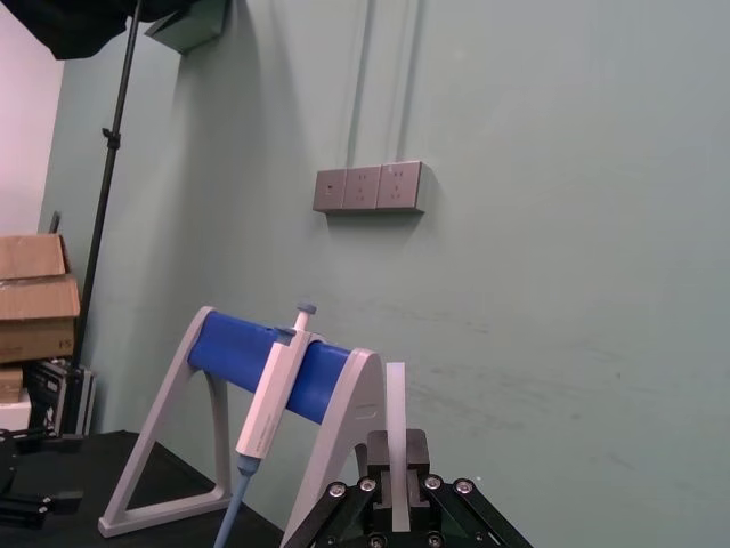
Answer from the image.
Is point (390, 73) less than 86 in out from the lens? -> yes
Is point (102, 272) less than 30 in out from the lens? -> no
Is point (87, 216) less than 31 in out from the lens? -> no
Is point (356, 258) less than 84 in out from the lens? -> yes
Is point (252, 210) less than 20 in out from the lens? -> no
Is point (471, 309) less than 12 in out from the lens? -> no
